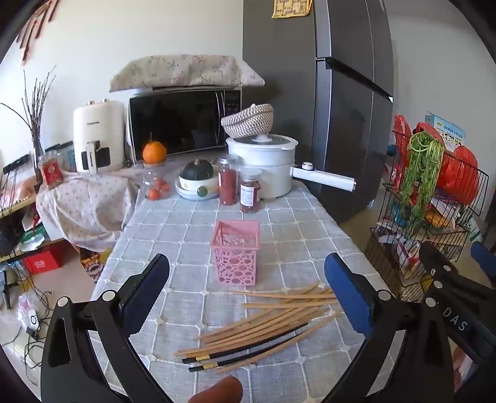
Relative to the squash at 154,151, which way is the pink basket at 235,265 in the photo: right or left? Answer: Right.
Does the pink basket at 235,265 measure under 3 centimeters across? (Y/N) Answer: N.
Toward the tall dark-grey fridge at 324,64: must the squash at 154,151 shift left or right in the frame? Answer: Right.
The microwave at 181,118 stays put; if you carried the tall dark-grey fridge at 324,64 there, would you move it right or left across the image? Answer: Left.
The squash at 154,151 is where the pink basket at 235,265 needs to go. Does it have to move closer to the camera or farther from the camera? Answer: Farther.
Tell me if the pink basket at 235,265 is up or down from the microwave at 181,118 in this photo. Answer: Down.
